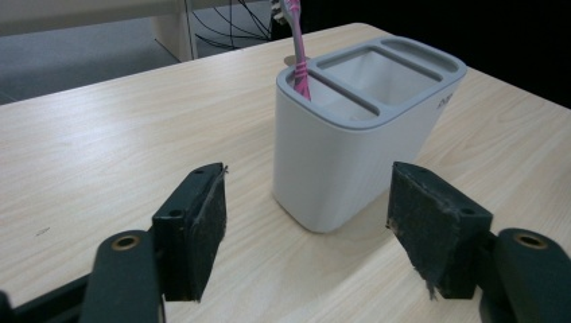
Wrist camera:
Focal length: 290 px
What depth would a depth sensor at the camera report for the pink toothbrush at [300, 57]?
0.187 meters
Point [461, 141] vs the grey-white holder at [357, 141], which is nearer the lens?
The grey-white holder at [357, 141]
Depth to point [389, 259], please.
0.228 meters
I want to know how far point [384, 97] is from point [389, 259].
0.140 meters
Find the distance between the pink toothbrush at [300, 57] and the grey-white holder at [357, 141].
0.068 meters
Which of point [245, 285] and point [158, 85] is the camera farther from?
Point [158, 85]
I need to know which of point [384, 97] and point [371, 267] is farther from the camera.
Point [384, 97]
